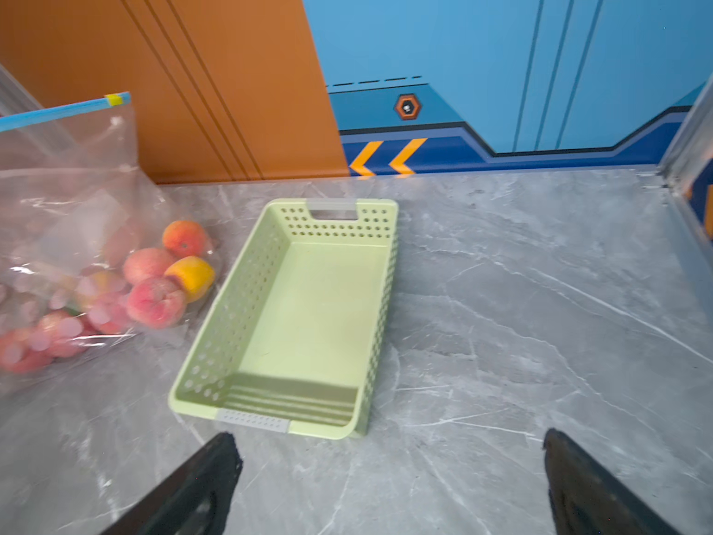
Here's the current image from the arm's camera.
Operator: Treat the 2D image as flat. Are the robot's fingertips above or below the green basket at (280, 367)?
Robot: Below.
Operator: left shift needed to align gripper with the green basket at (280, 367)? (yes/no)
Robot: Yes.
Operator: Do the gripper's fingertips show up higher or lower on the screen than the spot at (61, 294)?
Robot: Lower.
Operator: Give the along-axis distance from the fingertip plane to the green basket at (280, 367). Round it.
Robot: Approx. 26cm.
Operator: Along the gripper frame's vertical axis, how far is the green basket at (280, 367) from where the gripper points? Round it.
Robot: Down: 21cm.
